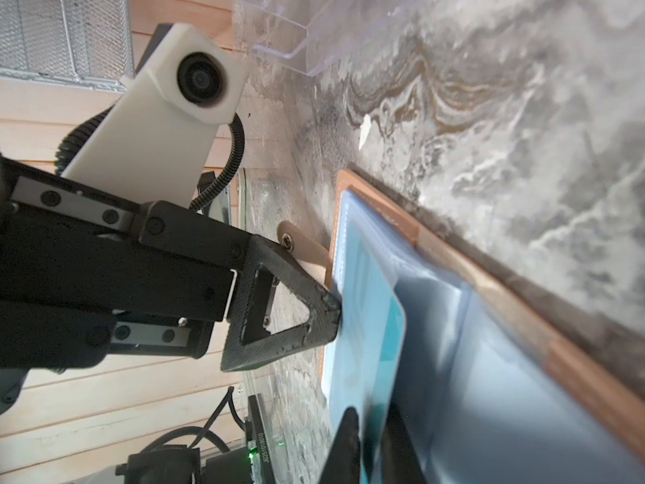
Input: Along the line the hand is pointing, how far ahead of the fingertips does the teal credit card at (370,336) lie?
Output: 1.5 centimetres
